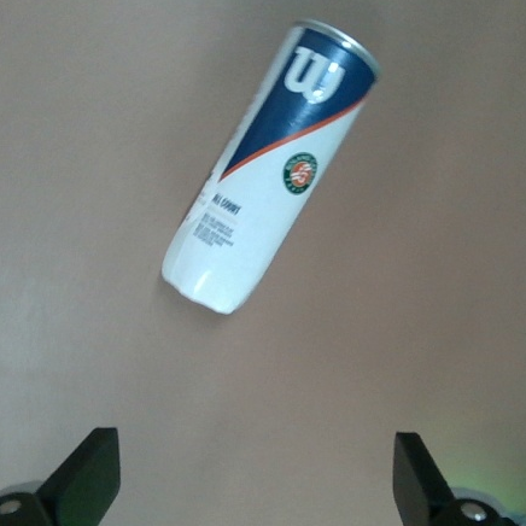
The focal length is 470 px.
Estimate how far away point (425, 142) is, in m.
0.428
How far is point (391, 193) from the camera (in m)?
0.432
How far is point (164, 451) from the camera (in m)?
0.437
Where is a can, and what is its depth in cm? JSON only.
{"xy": [319, 81], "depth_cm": 31.4}
